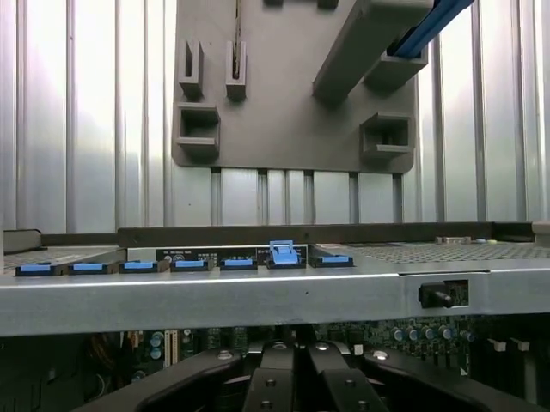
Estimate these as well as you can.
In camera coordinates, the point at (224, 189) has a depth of 29 cm.
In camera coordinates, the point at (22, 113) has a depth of 28 cm.
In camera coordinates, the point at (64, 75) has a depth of 28 cm.
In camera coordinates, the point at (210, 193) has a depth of 29 cm.
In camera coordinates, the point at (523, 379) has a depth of 28 cm.
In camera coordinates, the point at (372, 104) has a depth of 30 cm.
